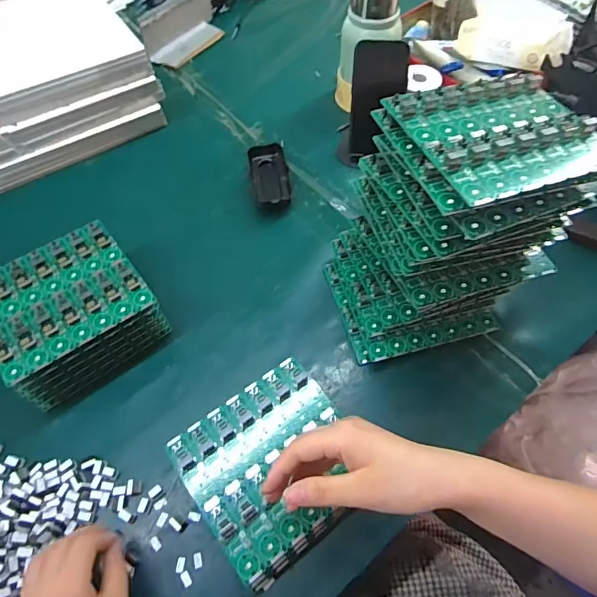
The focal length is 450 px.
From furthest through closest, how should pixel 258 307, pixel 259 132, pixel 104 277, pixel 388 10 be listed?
pixel 259 132, pixel 388 10, pixel 258 307, pixel 104 277

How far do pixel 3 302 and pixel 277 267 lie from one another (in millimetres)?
290

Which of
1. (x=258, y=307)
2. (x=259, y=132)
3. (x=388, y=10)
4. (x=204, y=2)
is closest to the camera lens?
(x=258, y=307)

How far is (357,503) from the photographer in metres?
0.311

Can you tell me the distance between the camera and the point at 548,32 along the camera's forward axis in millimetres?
603

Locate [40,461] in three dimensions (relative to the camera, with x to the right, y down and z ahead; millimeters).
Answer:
(-245, 154, 434)

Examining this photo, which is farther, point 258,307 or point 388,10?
point 388,10

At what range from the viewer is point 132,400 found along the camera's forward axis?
1.546 ft

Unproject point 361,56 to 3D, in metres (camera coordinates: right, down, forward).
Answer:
(0.083, -0.319, 0.589)

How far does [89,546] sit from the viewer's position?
343 mm

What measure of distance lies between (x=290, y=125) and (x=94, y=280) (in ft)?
1.303

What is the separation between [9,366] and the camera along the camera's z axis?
1.360 ft

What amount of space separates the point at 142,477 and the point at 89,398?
0.355ft

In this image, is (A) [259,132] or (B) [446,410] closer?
(B) [446,410]

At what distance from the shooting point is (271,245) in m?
0.577

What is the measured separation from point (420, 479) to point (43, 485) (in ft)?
1.110

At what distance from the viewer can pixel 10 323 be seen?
0.436 meters

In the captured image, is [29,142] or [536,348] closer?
[536,348]

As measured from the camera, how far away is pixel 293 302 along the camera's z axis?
20.93 inches

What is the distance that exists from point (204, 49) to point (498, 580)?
0.899m

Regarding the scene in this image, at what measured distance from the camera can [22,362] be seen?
0.419 meters

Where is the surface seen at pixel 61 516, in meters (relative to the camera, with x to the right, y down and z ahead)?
(-0.207, 0.190, 0.402)

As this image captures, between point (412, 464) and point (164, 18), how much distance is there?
0.796 m
